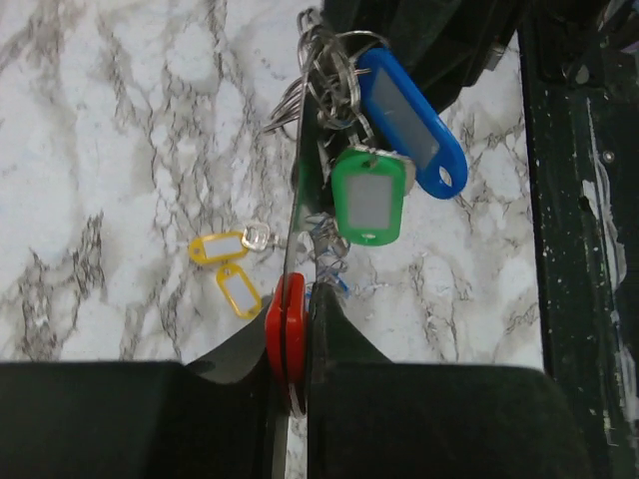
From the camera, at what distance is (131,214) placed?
31.8 cm

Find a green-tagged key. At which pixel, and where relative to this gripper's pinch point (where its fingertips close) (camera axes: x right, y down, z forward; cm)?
(369, 198), offset (2.1, -3.2, -3.3)

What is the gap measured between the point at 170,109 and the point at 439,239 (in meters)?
0.27

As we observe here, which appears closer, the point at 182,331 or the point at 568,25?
the point at 182,331

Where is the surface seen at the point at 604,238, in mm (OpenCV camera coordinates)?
(263, -6, 363)

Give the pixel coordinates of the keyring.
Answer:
(285, 334)

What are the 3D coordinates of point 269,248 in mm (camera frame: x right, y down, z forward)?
(-45, 3, 323)

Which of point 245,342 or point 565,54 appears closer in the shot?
point 245,342

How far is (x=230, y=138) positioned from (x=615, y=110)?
396 millimetres

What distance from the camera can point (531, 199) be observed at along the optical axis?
0.37m

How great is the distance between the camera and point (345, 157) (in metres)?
0.11

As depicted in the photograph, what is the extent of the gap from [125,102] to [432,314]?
1.067ft

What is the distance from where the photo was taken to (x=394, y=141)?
0.11m

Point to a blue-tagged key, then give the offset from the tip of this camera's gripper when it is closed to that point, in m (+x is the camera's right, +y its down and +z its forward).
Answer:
(414, 120), offset (0.032, -0.052, -0.044)

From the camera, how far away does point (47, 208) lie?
311mm

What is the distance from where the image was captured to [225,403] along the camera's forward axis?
43mm

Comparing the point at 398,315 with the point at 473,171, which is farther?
the point at 473,171

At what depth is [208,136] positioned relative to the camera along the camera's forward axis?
34.5cm

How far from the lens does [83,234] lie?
30.9 cm

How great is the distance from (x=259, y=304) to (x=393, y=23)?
9.30 inches
